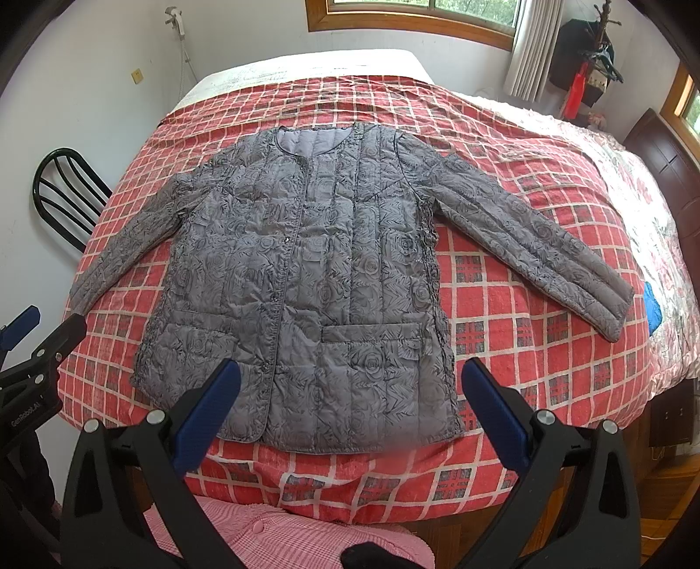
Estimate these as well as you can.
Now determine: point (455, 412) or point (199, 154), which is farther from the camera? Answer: Point (199, 154)
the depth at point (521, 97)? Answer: 133.6 cm
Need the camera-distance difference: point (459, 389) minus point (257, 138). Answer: -20.5 cm
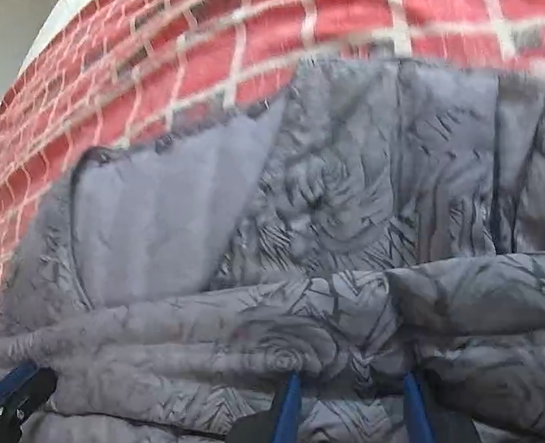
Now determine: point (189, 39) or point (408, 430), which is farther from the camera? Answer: Point (189, 39)
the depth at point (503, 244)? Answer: 10.1 cm
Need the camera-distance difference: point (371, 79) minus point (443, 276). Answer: 5.4 cm
